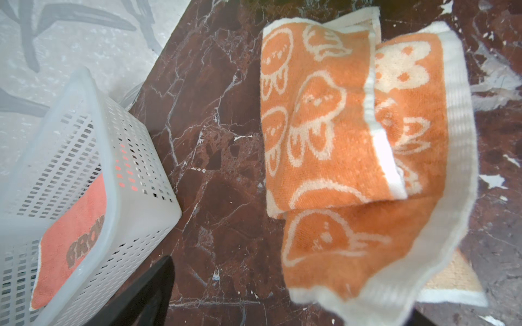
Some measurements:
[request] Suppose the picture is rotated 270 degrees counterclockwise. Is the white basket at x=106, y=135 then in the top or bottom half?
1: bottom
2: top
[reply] 2: top
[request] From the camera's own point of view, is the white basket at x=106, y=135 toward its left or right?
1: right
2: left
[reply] 2: left
